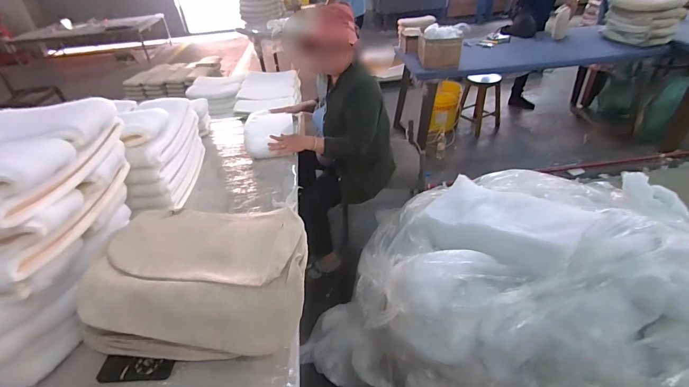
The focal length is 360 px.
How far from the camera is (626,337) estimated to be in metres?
1.029

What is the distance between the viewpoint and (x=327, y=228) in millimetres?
1900

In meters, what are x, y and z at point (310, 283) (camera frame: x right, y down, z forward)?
(-0.181, 0.483, 1.944)

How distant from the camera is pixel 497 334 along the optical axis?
3.486 ft

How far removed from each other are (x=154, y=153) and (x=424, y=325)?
99.0cm

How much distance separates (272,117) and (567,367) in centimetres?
153.0

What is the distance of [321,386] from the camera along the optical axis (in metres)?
1.462

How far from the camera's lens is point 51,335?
0.823 m

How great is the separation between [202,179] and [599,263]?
1.403 meters

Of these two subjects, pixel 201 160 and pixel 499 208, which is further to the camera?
pixel 201 160

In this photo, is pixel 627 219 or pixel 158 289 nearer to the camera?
pixel 158 289

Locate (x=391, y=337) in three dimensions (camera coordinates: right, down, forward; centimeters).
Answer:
(15.6, 47.6, 119.1)

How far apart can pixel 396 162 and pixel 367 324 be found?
1067mm

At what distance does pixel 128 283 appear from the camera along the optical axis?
773mm

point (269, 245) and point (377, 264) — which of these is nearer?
point (269, 245)

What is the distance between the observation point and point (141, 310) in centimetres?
74.0

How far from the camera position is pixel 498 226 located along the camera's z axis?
132.1 cm

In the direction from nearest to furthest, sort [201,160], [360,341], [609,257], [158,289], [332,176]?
[158,289] → [609,257] → [360,341] → [201,160] → [332,176]

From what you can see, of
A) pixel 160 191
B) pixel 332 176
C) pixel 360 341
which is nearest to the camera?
pixel 160 191

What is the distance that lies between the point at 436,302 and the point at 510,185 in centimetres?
82.1

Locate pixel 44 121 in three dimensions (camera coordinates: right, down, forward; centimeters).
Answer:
(-83.8, -20.2, 100.9)

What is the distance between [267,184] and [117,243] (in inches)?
24.43

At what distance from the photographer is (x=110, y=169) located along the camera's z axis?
0.951m
